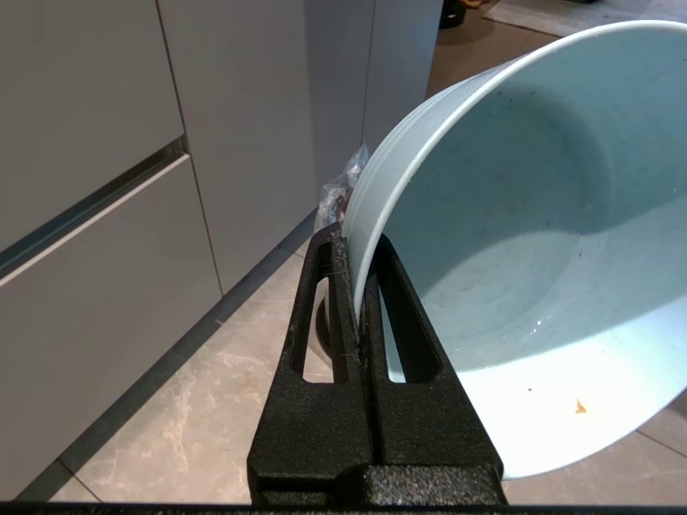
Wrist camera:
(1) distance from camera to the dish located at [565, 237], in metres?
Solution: 0.211m.
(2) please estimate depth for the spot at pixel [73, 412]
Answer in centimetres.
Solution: 63.0cm.
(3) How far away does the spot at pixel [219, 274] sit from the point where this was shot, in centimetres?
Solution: 81.0cm.
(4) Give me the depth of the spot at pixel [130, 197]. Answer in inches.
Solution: 21.9in.
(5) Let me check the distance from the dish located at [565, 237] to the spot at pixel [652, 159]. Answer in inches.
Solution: 1.8in.
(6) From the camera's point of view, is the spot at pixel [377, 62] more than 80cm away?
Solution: Yes.
